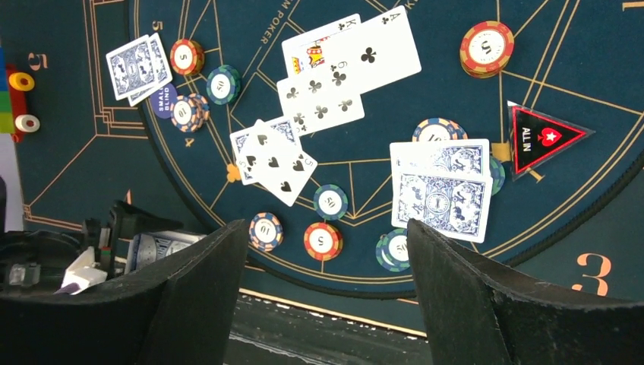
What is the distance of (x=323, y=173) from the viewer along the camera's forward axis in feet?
1.183

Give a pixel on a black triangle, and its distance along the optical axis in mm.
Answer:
(543,138), 273 mm

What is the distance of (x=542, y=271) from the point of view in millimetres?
299

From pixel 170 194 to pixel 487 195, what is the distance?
0.391 meters

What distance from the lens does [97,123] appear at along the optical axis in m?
0.483

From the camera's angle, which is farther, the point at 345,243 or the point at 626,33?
the point at 345,243

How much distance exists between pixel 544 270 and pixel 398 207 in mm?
143

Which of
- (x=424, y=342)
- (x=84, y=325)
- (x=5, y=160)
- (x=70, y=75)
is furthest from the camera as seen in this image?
(x=5, y=160)

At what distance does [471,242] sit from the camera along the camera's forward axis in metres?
0.314

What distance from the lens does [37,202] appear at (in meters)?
0.572

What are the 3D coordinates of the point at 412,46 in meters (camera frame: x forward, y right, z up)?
(0.306, 0.079, 0.131)

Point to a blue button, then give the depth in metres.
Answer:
(163, 101), 0.421 metres

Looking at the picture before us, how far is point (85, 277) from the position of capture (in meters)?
0.257

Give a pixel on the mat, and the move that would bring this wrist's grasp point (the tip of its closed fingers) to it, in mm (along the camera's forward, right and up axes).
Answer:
[440, 91], offset (155, 106, 114)

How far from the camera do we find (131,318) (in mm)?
64

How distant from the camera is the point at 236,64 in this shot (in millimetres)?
378

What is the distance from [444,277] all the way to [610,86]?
266mm

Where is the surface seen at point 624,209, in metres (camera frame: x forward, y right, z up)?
(0.268, 0.244, -0.018)

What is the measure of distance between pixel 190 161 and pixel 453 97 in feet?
1.059

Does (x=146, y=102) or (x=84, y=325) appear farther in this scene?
(x=146, y=102)
